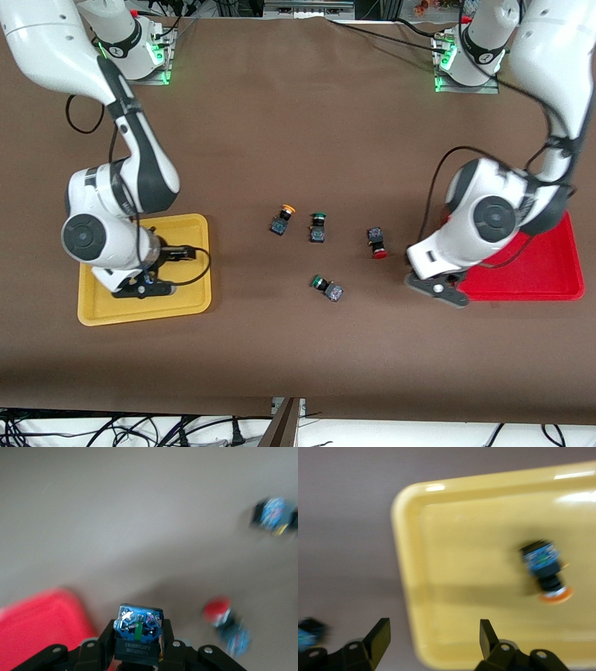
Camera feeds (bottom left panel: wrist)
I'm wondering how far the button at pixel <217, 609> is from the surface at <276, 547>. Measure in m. 0.135 metres
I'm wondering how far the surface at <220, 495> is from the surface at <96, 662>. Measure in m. 0.269 metres
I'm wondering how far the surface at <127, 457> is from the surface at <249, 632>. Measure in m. 0.332 metres
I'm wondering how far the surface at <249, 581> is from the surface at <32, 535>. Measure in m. 0.340 metres
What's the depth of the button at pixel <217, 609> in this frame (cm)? 26.7 centimetres
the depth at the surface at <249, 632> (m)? 0.291 metres
